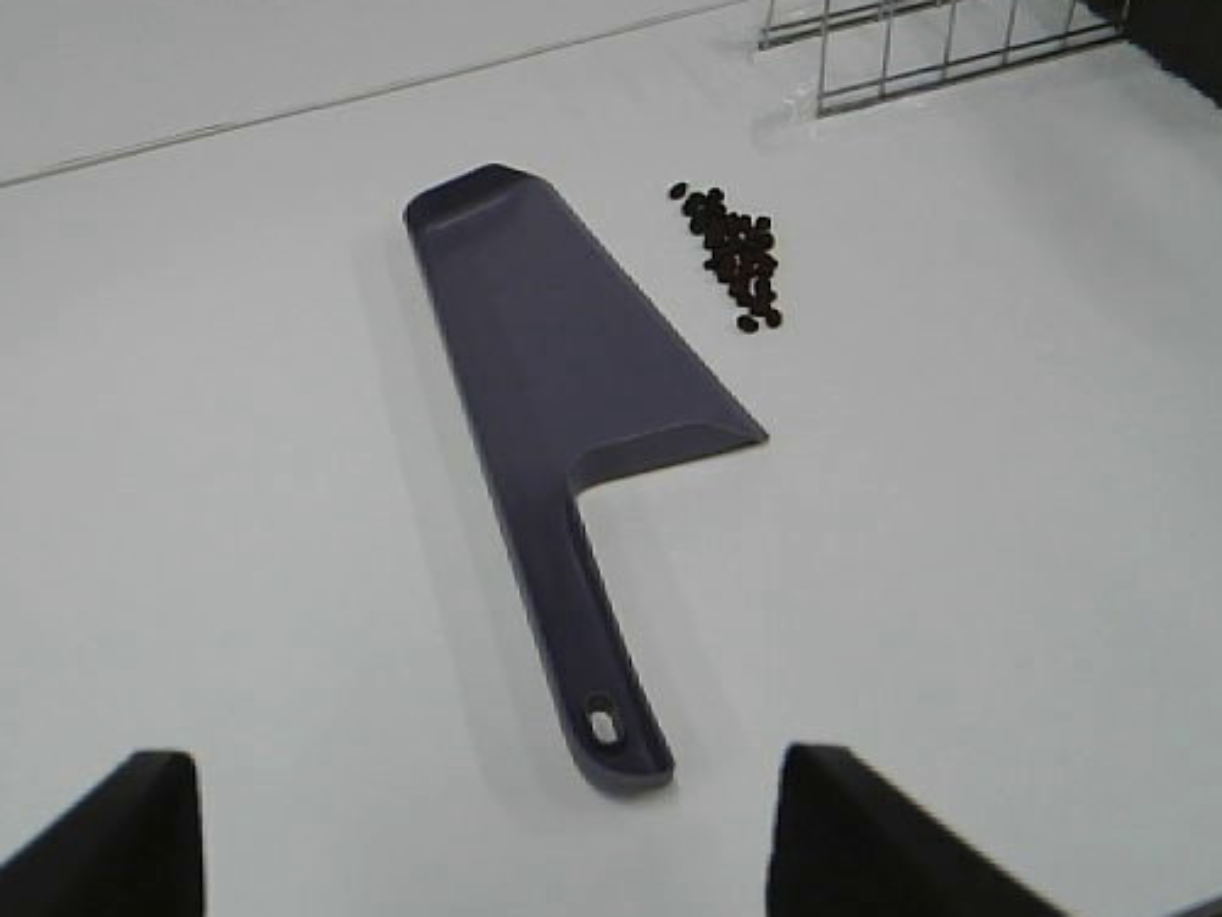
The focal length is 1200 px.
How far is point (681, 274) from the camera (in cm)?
58.1
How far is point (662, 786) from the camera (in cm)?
40.3
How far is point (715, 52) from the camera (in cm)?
71.3
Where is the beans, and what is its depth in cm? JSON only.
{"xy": [740, 247], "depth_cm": 58.8}
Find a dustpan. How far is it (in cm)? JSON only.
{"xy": [567, 401], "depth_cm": 52.0}
